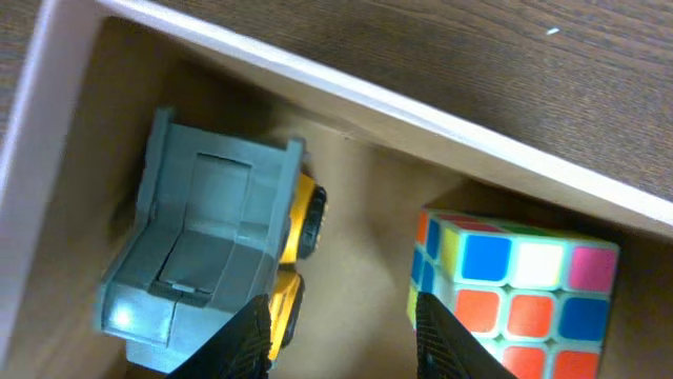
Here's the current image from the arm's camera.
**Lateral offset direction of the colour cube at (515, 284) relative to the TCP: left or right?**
Should be right.

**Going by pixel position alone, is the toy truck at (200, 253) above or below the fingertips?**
The toy truck at (200, 253) appears above the fingertips in the 2D image.

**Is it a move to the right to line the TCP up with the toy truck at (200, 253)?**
Nope

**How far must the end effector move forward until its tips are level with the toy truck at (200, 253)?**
2.7 cm ahead.

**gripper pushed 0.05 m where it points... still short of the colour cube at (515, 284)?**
Nope

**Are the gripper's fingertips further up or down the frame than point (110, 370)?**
In the frame, the gripper's fingertips appear further up.

